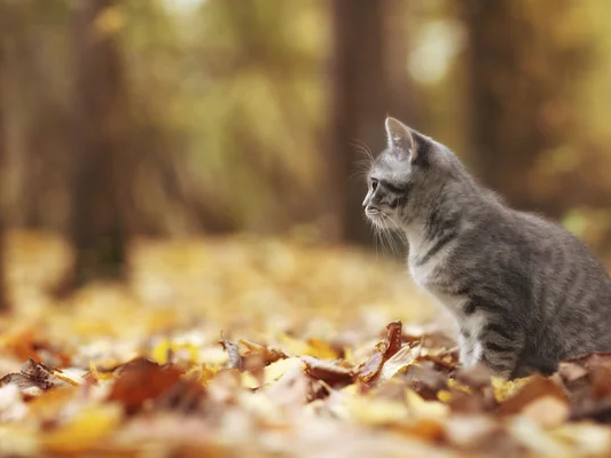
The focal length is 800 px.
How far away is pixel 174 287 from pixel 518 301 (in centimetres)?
495

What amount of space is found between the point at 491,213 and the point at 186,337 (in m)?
1.67

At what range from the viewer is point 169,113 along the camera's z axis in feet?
34.2

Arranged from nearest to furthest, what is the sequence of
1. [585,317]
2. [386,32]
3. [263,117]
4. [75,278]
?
[585,317] < [75,278] < [386,32] < [263,117]

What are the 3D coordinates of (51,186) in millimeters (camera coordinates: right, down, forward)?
(-3291, -556, 10346)

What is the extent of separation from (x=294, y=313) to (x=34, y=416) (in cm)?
394

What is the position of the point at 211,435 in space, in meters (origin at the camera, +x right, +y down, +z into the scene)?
(-0.19, 0.41, 1.58)

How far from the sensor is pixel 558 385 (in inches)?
84.4

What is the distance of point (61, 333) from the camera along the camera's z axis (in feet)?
15.3

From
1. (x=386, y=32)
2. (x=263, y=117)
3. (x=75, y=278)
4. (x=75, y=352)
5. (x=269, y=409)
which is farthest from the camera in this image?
(x=263, y=117)

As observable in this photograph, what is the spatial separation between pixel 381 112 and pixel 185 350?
6107mm

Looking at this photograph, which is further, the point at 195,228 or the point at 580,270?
the point at 195,228

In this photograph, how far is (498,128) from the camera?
9.07 metres

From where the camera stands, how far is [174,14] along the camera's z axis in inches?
402

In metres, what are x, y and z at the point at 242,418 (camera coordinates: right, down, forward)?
(-0.14, 0.41, 1.72)

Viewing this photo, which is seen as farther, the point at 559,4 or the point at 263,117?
the point at 263,117

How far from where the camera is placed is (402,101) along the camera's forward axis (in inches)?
380

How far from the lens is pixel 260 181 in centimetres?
1186

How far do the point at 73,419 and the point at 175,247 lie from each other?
8.00 m

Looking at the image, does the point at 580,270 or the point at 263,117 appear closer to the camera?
the point at 580,270

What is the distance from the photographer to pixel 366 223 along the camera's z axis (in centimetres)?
918

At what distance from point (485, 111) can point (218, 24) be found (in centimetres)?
391

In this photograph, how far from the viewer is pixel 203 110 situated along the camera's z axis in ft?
35.5
